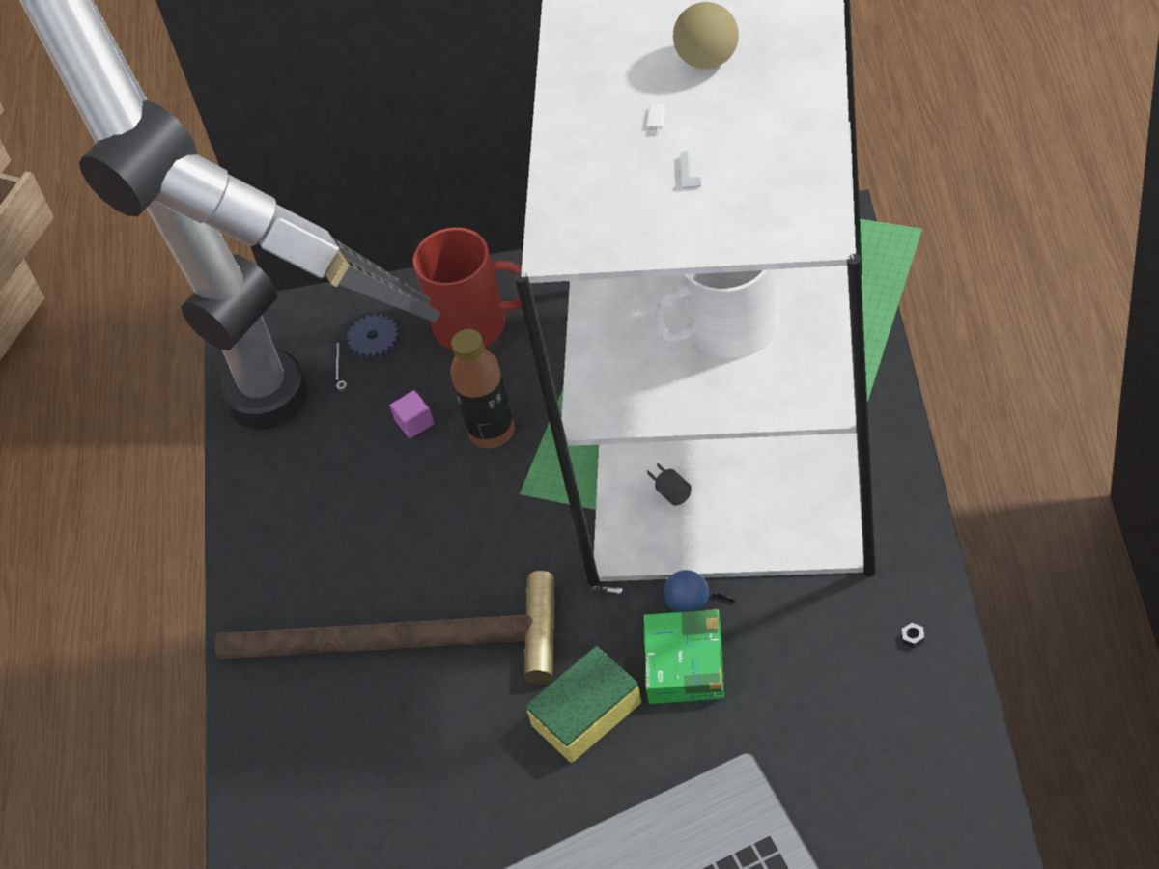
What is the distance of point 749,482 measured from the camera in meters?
2.163

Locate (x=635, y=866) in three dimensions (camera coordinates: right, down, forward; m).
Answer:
(0.049, 0.381, 1.931)

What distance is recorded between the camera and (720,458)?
2.185 meters

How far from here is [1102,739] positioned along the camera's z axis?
2719 millimetres

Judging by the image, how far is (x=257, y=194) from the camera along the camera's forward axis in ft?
6.065

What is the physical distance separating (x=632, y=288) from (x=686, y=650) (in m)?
0.340

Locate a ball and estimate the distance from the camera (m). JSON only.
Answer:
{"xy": [686, 591], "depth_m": 2.060}

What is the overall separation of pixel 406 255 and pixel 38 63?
3.875ft

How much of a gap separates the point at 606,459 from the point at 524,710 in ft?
0.945

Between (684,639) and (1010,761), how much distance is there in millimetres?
316

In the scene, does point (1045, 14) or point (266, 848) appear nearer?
point (266, 848)

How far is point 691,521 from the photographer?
2144 millimetres

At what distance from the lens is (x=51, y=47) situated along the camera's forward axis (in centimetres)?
179.3

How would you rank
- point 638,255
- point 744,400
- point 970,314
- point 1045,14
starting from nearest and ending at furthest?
point 638,255
point 744,400
point 970,314
point 1045,14

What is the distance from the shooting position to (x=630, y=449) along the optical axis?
220.6cm

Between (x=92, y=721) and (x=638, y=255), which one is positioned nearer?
(x=638, y=255)

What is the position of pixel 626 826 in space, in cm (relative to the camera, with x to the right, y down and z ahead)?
(4.2, 35.0, 195.6)

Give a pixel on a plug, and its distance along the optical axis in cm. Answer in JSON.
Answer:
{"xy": [655, 118], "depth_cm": 184.1}

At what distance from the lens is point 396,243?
2.842 meters
